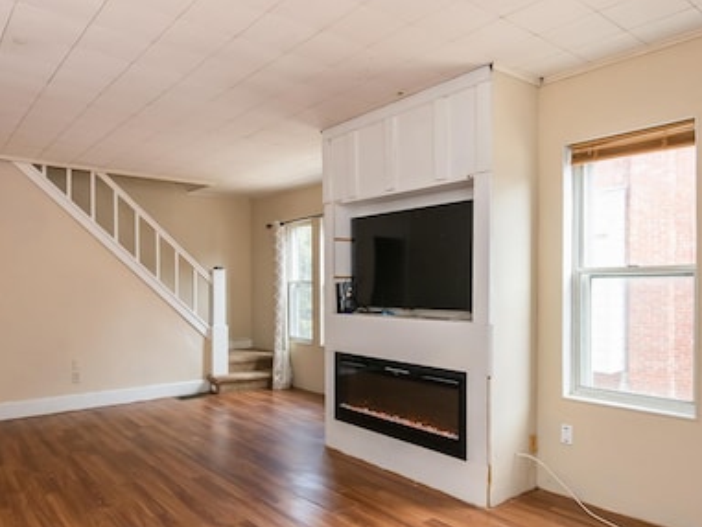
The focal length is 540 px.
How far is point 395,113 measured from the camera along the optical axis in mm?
3999

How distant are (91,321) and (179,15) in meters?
4.36

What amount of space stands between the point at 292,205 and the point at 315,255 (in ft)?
2.81

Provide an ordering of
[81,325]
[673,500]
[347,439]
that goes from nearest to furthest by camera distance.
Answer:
[673,500], [347,439], [81,325]

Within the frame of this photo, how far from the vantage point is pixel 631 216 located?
11.1 ft

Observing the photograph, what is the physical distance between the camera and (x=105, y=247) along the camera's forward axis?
6.28 meters

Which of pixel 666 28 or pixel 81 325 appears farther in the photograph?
pixel 81 325

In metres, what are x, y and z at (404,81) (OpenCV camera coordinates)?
(0.35, -1.17, 3.68)

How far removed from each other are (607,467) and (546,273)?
1.26 m

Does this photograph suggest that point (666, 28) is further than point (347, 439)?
No

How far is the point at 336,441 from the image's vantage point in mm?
4442

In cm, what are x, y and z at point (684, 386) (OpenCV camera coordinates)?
(190, 70, 305)

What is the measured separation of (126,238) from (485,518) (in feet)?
19.0

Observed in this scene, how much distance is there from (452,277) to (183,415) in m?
3.52

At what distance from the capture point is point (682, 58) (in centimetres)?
308

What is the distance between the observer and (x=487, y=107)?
3411 mm

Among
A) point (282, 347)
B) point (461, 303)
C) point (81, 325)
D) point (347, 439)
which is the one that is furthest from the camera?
point (282, 347)

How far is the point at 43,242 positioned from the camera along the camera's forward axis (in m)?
5.88

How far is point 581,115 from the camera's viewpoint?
11.5 feet

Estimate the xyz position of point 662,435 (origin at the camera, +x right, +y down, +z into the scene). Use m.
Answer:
(1.76, 0.98, 3.00)

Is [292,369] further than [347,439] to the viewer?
Yes

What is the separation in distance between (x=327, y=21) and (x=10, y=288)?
4.65 metres

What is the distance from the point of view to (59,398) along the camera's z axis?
5.86 m
